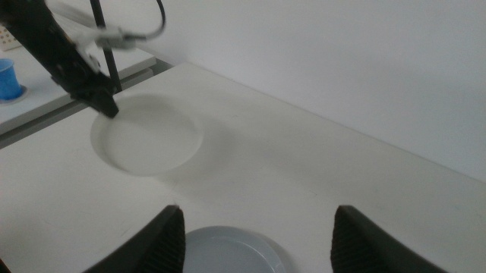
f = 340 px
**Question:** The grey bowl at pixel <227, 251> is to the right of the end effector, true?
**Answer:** no

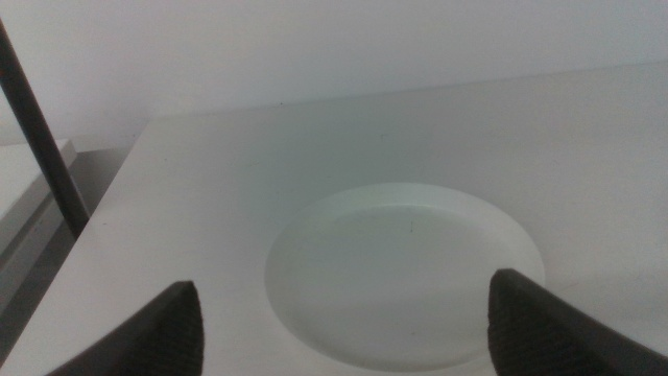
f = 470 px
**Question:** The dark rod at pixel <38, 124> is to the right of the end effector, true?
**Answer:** no

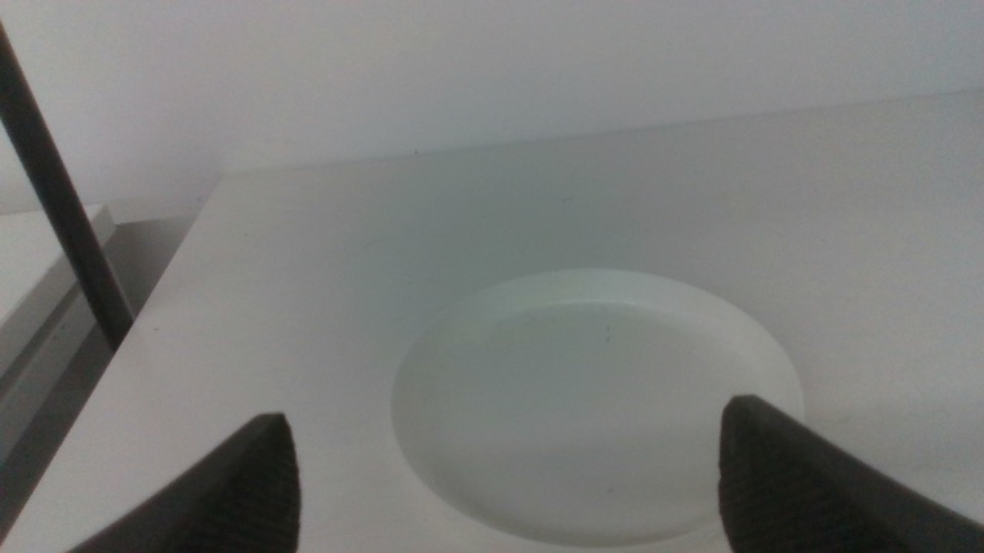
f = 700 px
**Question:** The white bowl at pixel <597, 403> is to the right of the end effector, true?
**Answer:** yes

